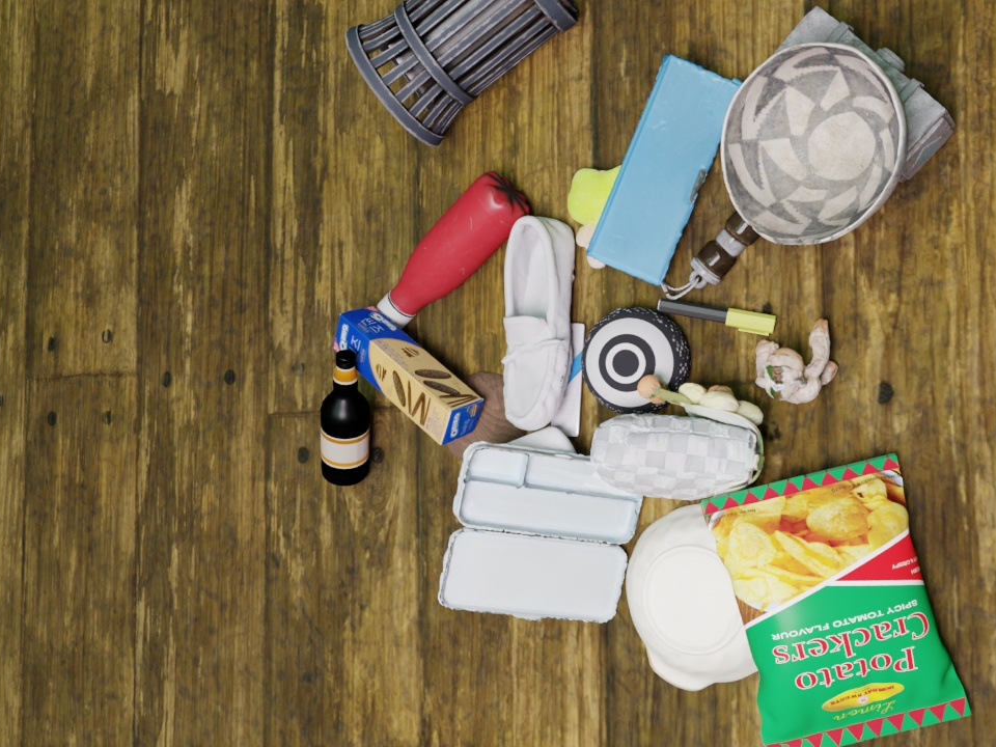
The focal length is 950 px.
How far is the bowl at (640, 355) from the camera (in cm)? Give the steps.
Edges: (583, 359), (691, 359)
Actual size across the line of sight ≈ 11.6 cm
Size in the image = 691 - 583 = 108 px
Depth = focal length × actual size / size in the image = 950 × 11.6 / 108 = 102.0 cm
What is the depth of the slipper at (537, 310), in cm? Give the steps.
Edges: (540, 217), (533, 430)
Actual size across the line of sight ≈ 24.1 cm
Size in the image = √((540 - 533)² + (430 - 217)²) = 213 px
Depth = focal length × actual size / size in the image = 950 × 24.1 / 213 = 107.5 cm
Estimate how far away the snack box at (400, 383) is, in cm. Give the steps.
Edges: (339, 316), (472, 431)
Actual size across the line of sight ≈ 20.9 cm
Size in the image = √((472 - 339)² + (431 - 316)²) = 176 px
Depth = focal length × actual size / size in the image = 950 × 20.9 / 176 = 112.8 cm
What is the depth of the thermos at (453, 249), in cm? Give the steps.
Edges: (513, 184), (390, 319)
Actual size across the line of sight ≈ 22.0 cm
Size in the image = √((513 - 390)² + (319 - 184)²) = 183 px
Depth = focal length × actual size / size in the image = 950 × 22.0 / 183 = 114.2 cm
